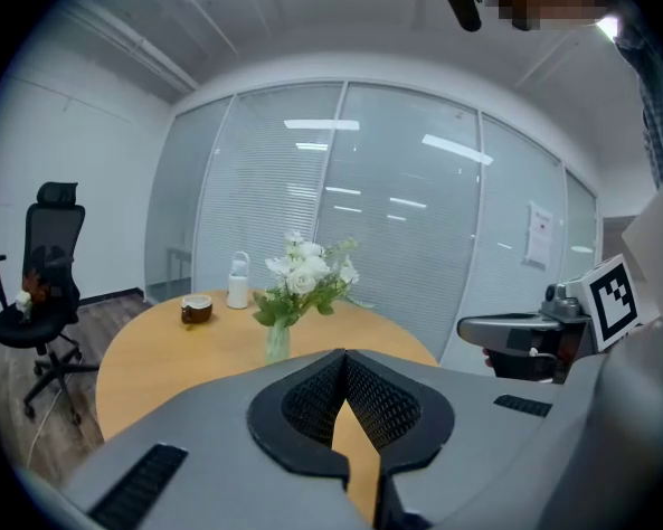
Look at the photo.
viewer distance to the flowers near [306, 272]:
242 mm.
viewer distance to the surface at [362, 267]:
1055 mm.
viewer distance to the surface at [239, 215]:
1178 mm.
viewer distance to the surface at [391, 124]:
936 mm.
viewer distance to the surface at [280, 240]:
1132 mm.
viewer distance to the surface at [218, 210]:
1213 mm.
